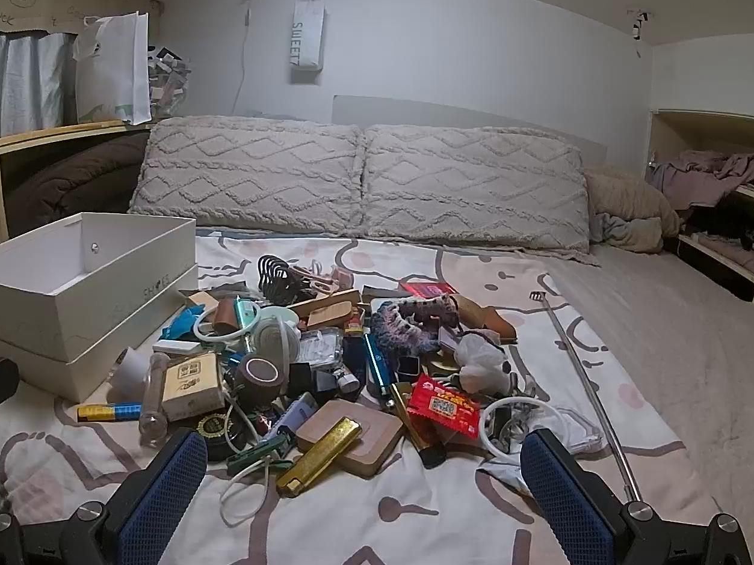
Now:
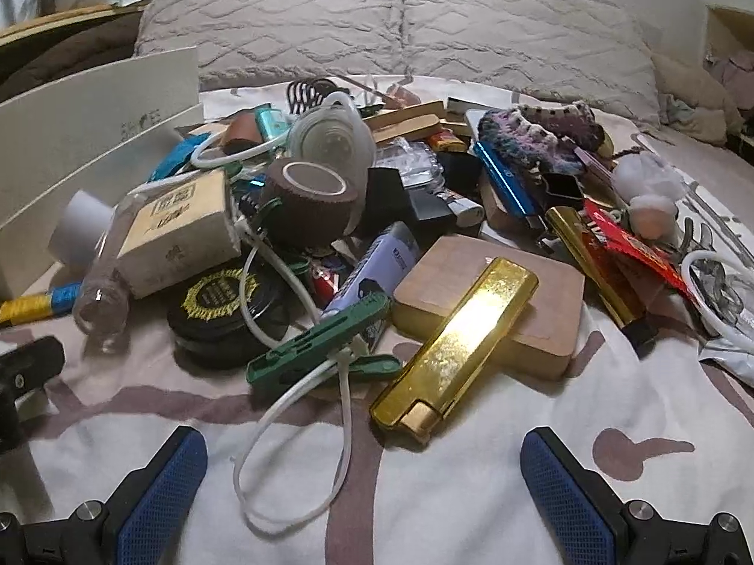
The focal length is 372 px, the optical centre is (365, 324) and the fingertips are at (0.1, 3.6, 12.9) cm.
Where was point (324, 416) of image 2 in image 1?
[258, 482]
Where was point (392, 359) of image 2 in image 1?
[290, 462]
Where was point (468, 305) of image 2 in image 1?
[324, 439]
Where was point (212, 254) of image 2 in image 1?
[210, 405]
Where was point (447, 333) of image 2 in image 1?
[311, 451]
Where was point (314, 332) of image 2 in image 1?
[255, 448]
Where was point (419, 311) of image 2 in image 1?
[305, 440]
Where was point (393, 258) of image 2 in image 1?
[299, 413]
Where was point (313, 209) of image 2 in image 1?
[260, 389]
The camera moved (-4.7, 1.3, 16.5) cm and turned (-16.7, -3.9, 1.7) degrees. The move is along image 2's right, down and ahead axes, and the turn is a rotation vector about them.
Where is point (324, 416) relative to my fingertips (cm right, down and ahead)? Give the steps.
Same point in image 1: (258, 482)
Lens distortion: too large to triangulate
Depth ≈ 11.2 cm
Right of the camera = (x - centre x) * depth / focal length = (324 - 365) * 11.2 / 372 = -1.2 cm
Down from the camera = (y - centre y) * depth / focal length = (416 - 324) * 11.2 / 372 = 2.8 cm
From the fingertips = (right, down, depth) - fingertips = (-1.2, 2.8, 11.2) - (0.1, 3.6, 12.9) = (-1.3, -0.8, -1.7) cm
Between the fingers? maybe
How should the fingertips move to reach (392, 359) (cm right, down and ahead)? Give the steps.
Same point in image 1: (290, 462)
Lens distortion: too large to triangulate
Depth ≈ 12.6 cm
Right of the camera = (x - centre x) * depth / focal length = (392 - 365) * 12.6 / 372 = 0.9 cm
Down from the camera = (y - centre y) * depth / focal length = (359 - 324) * 12.6 / 372 = 1.2 cm
From the fingertips = (right, down, depth) - fingertips = (0.9, 1.2, 12.6) - (0.1, 3.6, 12.9) = (0.8, -2.4, -0.3) cm
Between the fingers? no
